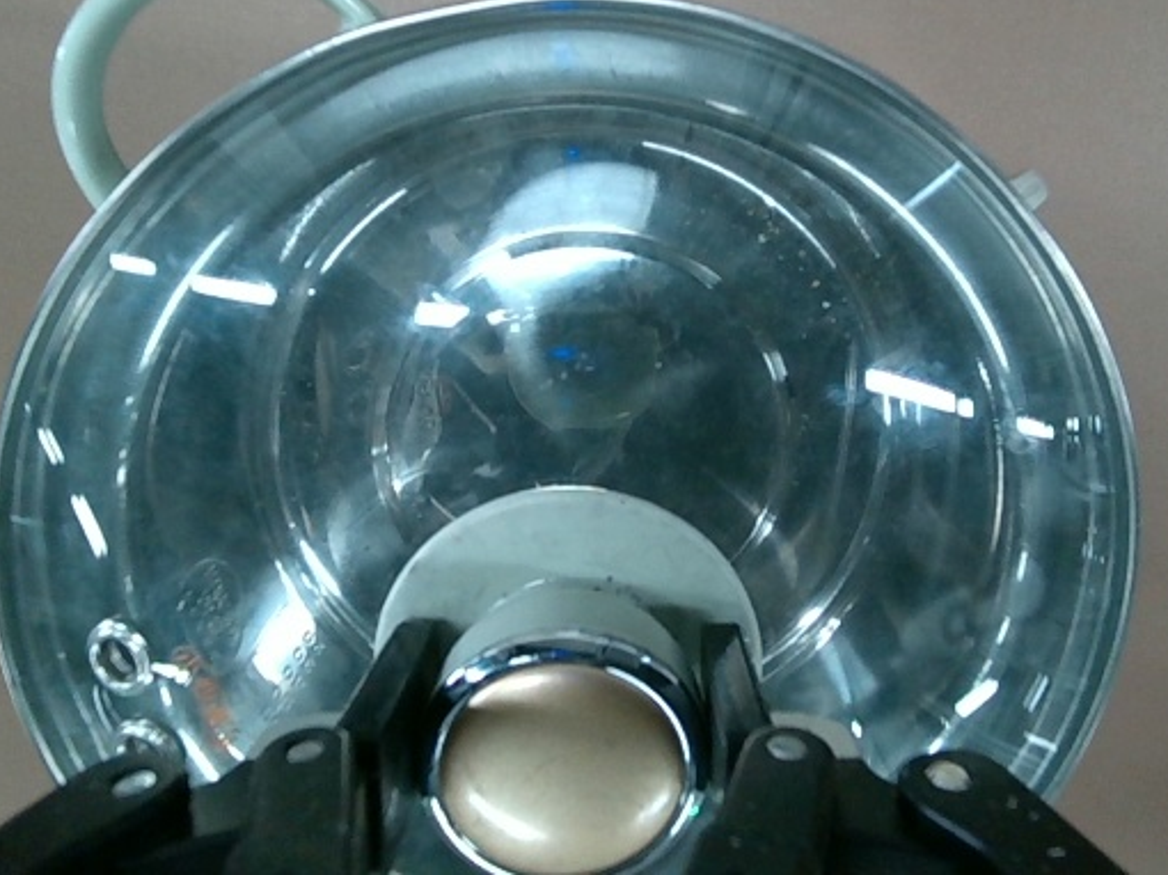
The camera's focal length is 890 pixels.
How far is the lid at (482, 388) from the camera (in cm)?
18.0
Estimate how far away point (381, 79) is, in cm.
16.7
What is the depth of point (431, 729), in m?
0.13
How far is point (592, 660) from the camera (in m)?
0.13
